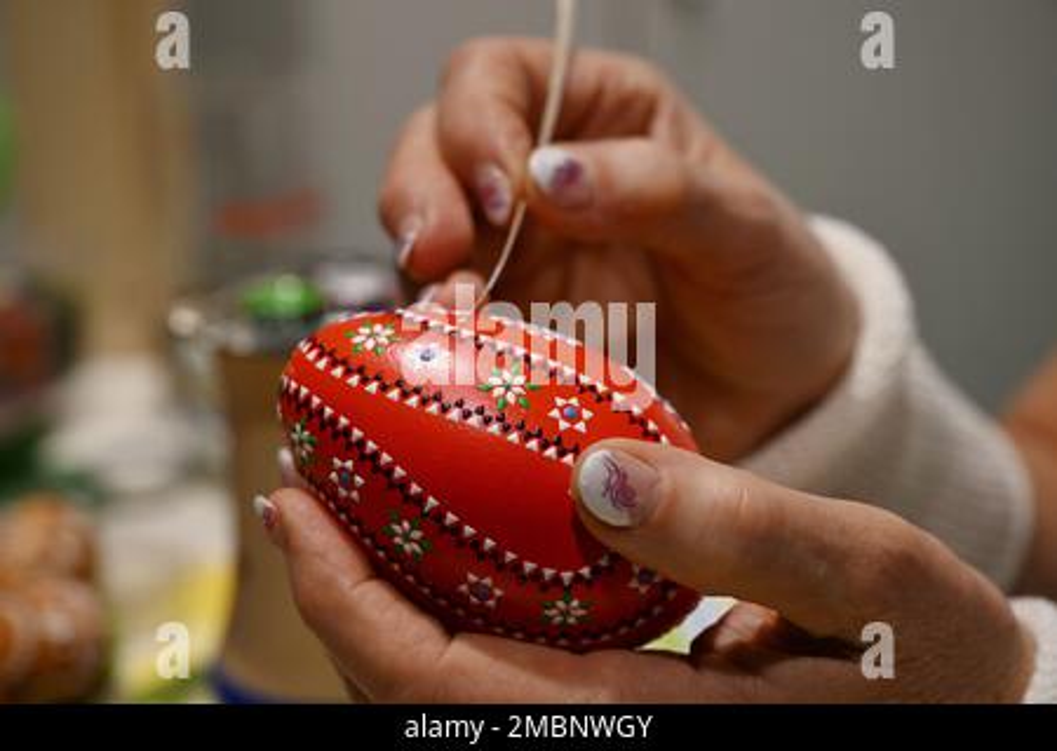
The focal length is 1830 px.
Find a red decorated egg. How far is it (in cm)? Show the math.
Pixel: (477, 468)
Endpoints: (313, 336), (670, 627)
Apparent size = √((670 - 313)² + (627 - 336)²) = 461 px
Actual size ≈ 7.6 cm
Distance = focal length · actual size / apparent size = 1830 · 7.6 / 461 = 30.2 cm
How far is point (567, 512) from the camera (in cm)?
29.8
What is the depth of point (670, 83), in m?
0.438
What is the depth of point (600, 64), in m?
0.416
